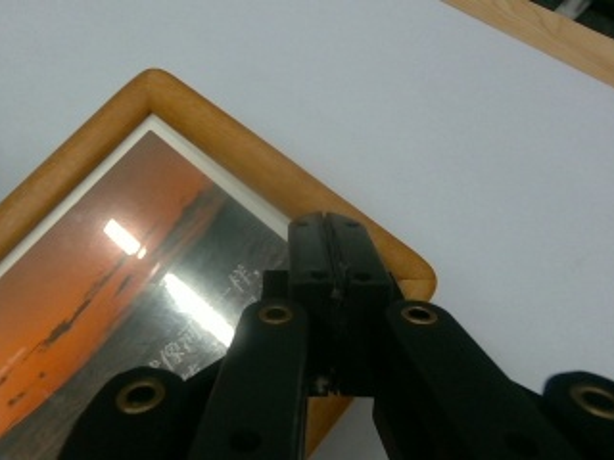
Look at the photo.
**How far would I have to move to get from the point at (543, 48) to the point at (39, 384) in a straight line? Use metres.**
About 0.348 metres.

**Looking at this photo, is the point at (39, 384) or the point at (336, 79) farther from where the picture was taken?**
The point at (336, 79).

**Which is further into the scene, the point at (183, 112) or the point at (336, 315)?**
The point at (183, 112).

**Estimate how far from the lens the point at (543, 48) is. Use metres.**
About 0.299 metres.

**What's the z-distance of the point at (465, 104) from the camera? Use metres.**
About 0.235 metres.

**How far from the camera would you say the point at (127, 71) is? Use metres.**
About 0.225 metres.

